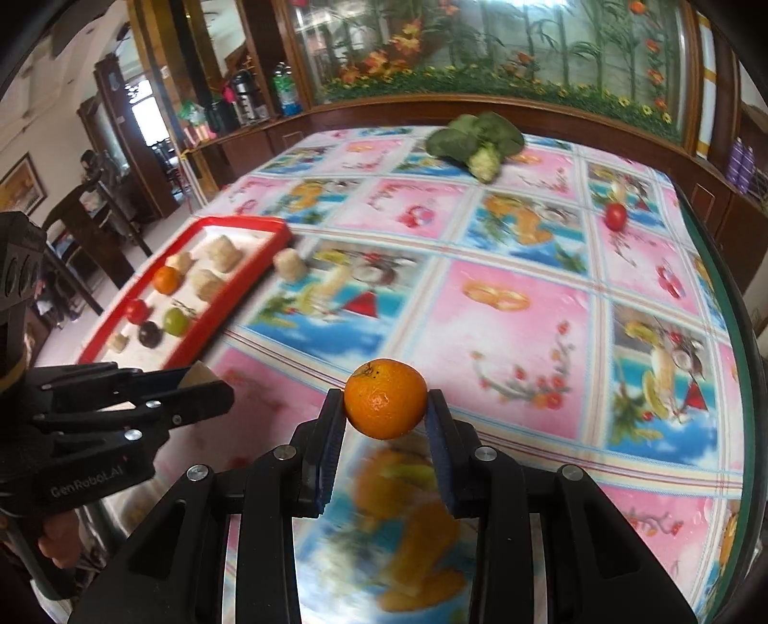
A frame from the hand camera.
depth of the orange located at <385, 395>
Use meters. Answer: 0.108 meters
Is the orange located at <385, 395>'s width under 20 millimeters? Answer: No
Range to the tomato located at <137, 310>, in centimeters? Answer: 25.8 centimeters
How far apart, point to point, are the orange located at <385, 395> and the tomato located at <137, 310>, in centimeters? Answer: 32.6 centimeters
